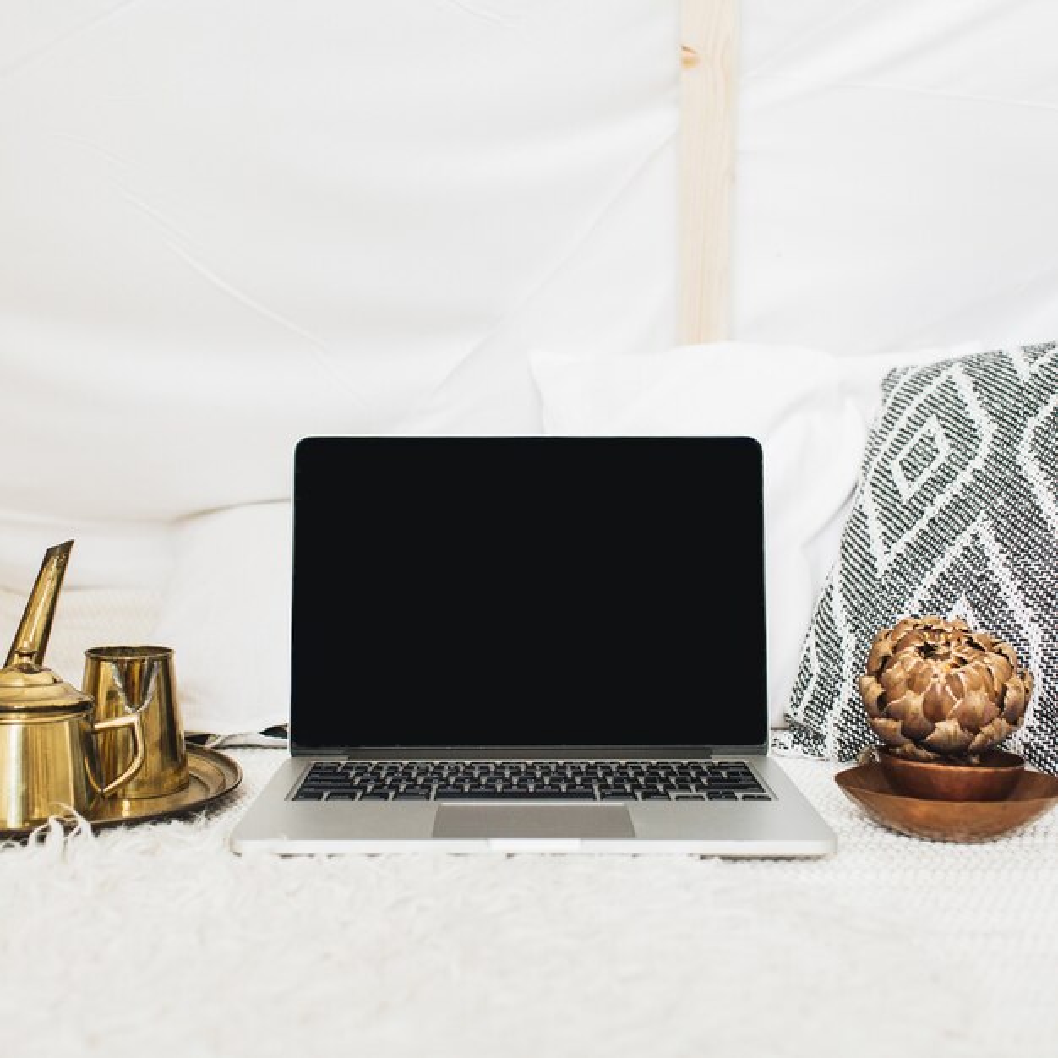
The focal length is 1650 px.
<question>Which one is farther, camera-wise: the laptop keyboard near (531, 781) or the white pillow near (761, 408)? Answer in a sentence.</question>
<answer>The white pillow is the farther one.</answer>
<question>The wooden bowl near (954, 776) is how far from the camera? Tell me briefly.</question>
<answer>Approximately 0.948 m.</answer>
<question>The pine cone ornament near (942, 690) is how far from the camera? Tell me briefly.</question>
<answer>Roughly 0.949 m from the viewpoint.</answer>
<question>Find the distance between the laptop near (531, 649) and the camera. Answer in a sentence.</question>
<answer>That's 1.078 m.</answer>
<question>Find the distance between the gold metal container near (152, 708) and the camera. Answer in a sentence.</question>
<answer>It's roughly 1.005 m from the lens.</answer>
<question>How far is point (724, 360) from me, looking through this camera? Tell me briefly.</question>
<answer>Somewhere near 1.234 m.</answer>
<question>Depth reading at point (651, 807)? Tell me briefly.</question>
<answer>Close to 0.971 m.</answer>
